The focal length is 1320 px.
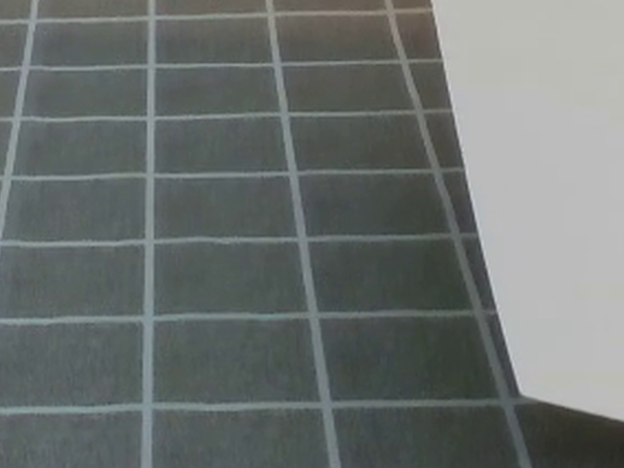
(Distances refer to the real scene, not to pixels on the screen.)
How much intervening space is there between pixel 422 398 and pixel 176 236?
0.350ft

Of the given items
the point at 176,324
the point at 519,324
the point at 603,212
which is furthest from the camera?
the point at 176,324

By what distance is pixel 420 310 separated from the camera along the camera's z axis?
409 mm

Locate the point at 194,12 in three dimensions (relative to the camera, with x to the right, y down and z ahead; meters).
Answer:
(-0.050, -0.094, 0.572)

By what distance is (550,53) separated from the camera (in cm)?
37.7

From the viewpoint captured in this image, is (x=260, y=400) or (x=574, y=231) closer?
(x=574, y=231)

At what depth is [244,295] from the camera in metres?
0.411

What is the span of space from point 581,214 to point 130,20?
29.2 cm

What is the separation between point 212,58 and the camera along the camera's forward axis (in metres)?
0.540

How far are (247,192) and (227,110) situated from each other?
57mm

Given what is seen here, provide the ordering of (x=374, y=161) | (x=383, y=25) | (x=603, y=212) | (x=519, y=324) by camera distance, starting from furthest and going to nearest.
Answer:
(x=383, y=25) → (x=374, y=161) → (x=603, y=212) → (x=519, y=324)

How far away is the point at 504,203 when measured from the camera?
30.9 cm

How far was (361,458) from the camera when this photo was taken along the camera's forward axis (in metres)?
0.355

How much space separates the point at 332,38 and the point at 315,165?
0.098 meters

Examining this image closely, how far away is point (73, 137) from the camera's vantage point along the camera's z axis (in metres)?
0.484

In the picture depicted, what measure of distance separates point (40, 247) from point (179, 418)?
9.5cm

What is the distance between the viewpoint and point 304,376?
381mm

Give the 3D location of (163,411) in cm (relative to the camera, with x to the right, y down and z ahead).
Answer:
(-4.1, 5.0, 36.5)

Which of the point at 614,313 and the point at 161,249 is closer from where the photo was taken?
the point at 614,313

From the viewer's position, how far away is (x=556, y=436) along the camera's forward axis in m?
0.366

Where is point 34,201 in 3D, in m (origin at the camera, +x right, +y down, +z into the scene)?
(-0.095, -0.012, 0.449)

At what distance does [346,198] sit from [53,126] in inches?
4.53
